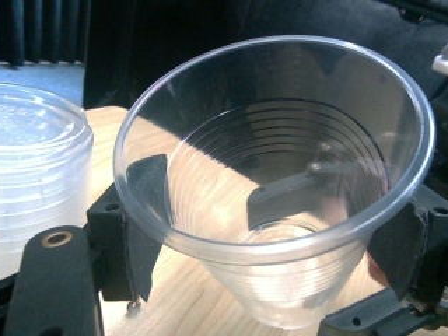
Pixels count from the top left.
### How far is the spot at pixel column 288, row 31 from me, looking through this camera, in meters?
Around 1.17 meters.

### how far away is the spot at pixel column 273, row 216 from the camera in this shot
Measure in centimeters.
I'd estimate 16 centimeters.

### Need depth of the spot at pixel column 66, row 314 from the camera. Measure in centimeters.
About 5 centimeters from the camera.

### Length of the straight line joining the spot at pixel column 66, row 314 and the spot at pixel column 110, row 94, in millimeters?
roughly 1517 millimeters

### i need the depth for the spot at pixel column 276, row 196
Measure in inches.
Roughly 6 inches from the viewpoint.

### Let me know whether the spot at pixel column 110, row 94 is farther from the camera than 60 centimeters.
yes

